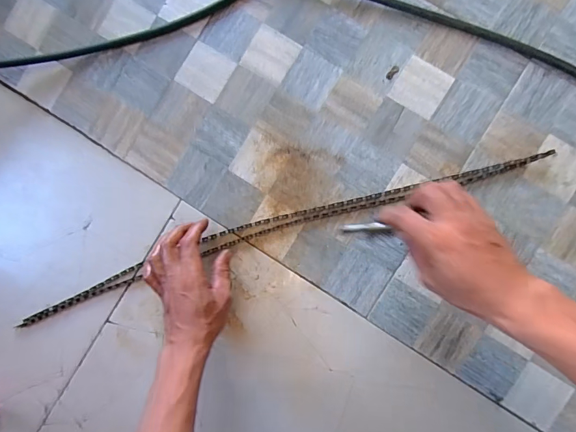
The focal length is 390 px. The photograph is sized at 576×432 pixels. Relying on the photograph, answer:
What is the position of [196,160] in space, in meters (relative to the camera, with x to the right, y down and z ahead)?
(-0.126, -0.077, 0.531)

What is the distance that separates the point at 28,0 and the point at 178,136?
29.1 cm

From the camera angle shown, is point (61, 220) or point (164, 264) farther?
point (61, 220)

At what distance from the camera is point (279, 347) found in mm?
522

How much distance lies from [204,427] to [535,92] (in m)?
0.62

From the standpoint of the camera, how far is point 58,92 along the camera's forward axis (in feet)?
1.81

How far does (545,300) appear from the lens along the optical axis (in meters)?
0.33

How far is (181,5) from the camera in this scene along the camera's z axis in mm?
536

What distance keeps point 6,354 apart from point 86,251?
0.641 feet

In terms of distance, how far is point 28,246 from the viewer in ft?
1.83

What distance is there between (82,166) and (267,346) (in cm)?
36.1

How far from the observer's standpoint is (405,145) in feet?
1.67

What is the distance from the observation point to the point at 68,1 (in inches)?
21.50

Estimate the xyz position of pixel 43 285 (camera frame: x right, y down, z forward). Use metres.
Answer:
(-0.350, 0.100, 0.552)

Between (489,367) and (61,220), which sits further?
(61,220)

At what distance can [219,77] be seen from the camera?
52.9 centimetres

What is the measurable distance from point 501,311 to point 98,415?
21.14 inches

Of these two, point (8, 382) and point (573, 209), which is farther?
point (8, 382)

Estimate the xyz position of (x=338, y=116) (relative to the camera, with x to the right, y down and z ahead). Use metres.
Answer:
(0.068, -0.134, 0.517)

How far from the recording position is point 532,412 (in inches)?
19.31

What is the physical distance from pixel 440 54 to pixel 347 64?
0.399ft
